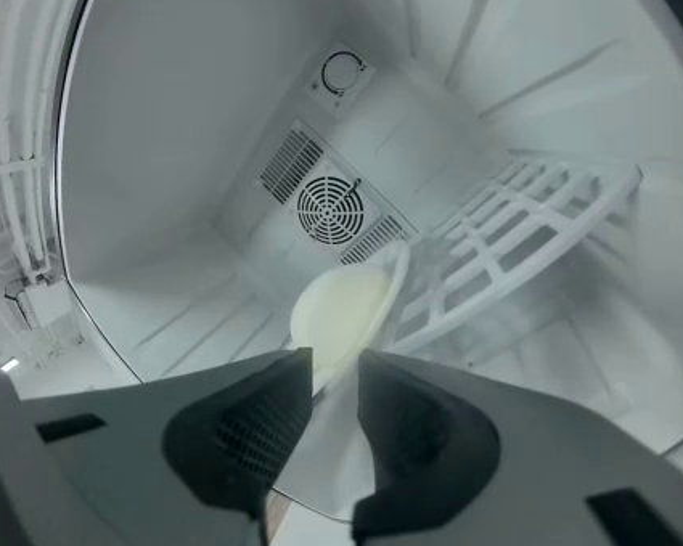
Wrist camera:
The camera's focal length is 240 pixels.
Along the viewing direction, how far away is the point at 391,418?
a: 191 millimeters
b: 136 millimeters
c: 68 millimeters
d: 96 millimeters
d
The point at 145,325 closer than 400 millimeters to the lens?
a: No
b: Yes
b
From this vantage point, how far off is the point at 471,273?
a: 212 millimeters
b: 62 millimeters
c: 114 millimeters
c
